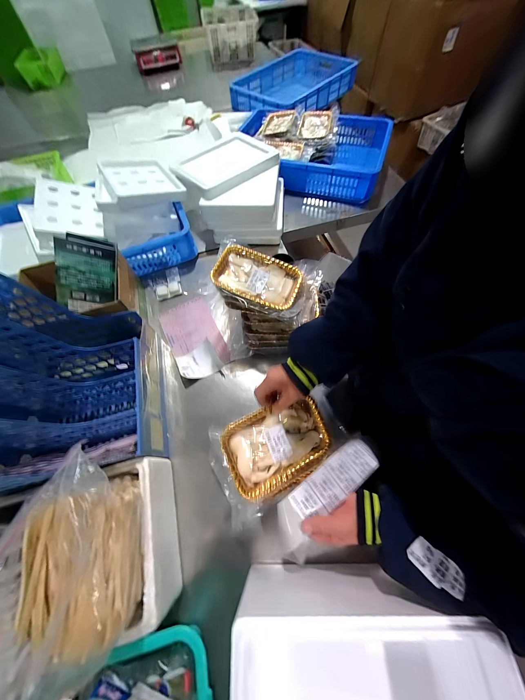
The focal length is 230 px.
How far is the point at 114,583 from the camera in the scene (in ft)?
0.931

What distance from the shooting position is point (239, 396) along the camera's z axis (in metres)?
0.569

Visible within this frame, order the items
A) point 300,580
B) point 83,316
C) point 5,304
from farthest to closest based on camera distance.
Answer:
point 83,316 > point 5,304 > point 300,580

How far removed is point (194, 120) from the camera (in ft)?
3.530

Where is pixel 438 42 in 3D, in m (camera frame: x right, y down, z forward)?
(0.933, -1.630, 1.242)

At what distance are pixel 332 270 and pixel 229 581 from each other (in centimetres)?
130.4

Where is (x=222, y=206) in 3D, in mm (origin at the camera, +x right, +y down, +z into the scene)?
(-116, -411, 674)

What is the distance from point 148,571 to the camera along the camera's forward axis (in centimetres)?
34.8

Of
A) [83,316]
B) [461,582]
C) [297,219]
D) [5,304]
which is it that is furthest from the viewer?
[297,219]

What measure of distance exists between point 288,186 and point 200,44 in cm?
122.8

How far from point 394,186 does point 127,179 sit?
3.222 feet

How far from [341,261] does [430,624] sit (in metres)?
1.296

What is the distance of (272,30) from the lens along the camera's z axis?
158.5cm

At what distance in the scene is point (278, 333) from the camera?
566 mm

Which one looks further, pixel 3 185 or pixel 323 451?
pixel 3 185

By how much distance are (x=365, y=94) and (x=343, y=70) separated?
0.720m

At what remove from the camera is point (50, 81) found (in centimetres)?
132.4

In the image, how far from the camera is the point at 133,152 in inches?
44.97

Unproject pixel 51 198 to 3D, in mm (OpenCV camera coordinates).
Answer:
(-614, -440, 681)

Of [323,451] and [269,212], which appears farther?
[269,212]

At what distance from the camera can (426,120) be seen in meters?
1.526

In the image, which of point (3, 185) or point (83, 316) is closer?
point (83, 316)

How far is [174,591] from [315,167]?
1158 mm
